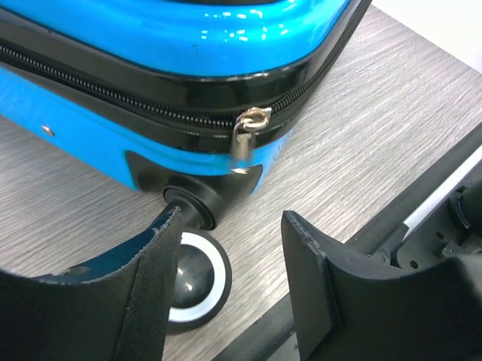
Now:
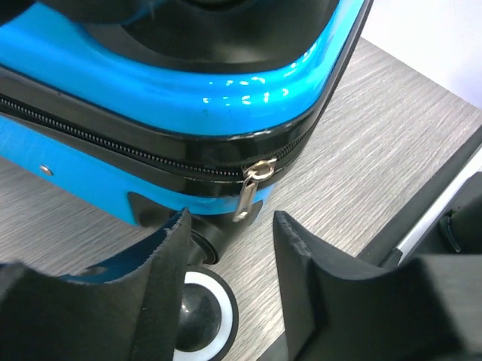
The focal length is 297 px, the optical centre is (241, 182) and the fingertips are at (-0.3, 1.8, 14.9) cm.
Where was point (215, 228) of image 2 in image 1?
[214, 192]
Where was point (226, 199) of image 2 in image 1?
[223, 157]
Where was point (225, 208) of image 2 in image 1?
[223, 169]
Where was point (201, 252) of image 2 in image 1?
[198, 216]
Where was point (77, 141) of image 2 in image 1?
[74, 93]
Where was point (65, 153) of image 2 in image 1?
[66, 109]
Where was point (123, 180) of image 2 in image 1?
[120, 138]
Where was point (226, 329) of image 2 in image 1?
[219, 289]
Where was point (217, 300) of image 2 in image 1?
[212, 261]
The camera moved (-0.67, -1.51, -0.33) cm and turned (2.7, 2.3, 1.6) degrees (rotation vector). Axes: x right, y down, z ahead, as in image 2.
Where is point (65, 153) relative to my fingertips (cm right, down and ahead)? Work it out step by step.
In image 1: (66, 109)
Lens distortion: small
Without the rotation = (66, 109) rotated by (-2.7, -2.3, -1.6) degrees = (50, 127)
Shift in y = 127 - 153 = -26 px
Pixels from centre = 127 - 182 = -55 px
Depth = (focal length * move down - pixels from centre * move ahead) / shift = (297 * (-1.51) - (-55) * (-0.33)) / (-26) = (-448.47 - 18.15) / (-26) = -466.62 / (-26) = 17.9 cm
Right of the camera = (x - centre x) * depth / focal length = (65 - 241) * 17.9 / 297 = -10.6 cm
Down from the camera = (y - centre y) * depth / focal length = (153 - 182) * 17.9 / 297 = -1.7 cm
From the fingertips = (right, down, depth) - fingertips = (-10.6, -1.7, 17.9) - (-0.3, 1.8, 14.9) = (-10.3, -3.5, 3.0) cm
Would closing now pinch that exact spot? no
